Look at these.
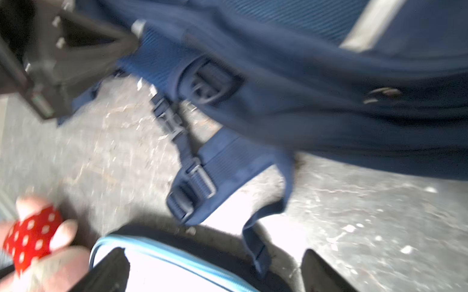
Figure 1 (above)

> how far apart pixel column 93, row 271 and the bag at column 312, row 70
roughly 13.5 centimeters
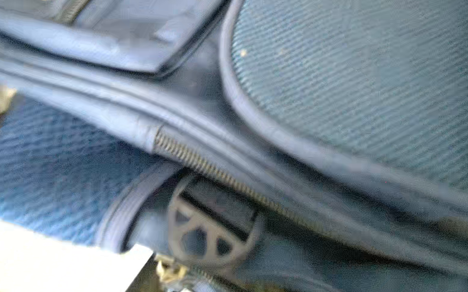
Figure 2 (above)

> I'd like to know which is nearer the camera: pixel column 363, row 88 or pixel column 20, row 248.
Pixel column 363, row 88 is nearer.
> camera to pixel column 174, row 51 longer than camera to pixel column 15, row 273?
no
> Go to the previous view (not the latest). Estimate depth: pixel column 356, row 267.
It's about 17.7 centimeters away.
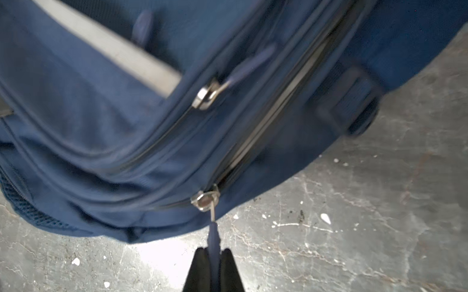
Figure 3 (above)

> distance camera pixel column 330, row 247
Around 17.9 centimeters.
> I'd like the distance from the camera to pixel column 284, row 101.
Approximately 9.5 centimeters.
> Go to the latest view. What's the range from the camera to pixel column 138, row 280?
Roughly 21.5 centimeters from the viewpoint.
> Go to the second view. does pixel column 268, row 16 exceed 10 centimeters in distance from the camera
no
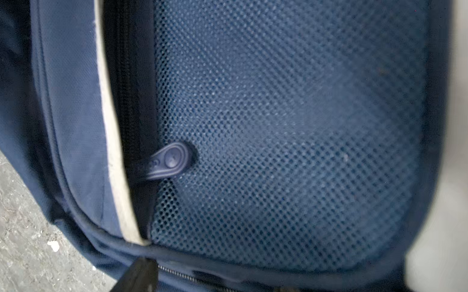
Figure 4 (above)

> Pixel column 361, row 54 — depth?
Pixel column 361, row 54 sits about 6.1 centimeters away.
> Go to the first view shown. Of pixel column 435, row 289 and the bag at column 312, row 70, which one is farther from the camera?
Probably pixel column 435, row 289.
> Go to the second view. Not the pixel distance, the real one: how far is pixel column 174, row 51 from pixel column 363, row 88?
~6.3 centimeters
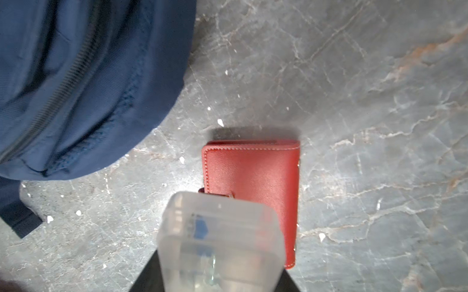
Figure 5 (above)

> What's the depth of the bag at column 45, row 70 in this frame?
I'd say 9.9 centimeters.
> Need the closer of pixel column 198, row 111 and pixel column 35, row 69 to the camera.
Looks like pixel column 35, row 69.
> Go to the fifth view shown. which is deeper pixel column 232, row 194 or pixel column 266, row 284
I'd go with pixel column 232, row 194.
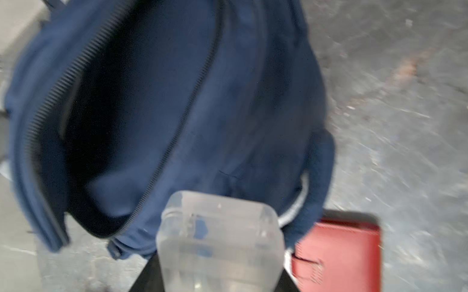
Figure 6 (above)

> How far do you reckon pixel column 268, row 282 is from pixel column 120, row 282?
It comes to 45.1 centimeters.
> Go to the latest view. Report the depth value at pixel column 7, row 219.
It's roughly 53.0 centimeters from the lens.
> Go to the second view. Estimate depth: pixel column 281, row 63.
It's 6.9 centimeters away.
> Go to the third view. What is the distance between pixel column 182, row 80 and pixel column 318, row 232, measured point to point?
Just about 16.7 centimeters.
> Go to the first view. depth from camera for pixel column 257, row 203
Close to 20.2 centimeters.
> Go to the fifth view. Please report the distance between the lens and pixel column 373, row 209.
Roughly 17.1 centimeters.
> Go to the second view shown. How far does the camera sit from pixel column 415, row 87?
It's 6.6 centimeters away.
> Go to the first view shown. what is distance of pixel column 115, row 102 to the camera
Depth: 26.6 centimeters.
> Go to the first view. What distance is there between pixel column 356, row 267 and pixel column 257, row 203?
Close to 9.0 centimeters.
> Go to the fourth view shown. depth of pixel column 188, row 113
Its depth is about 7.7 centimeters.
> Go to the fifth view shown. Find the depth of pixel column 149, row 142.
About 18.7 centimeters.
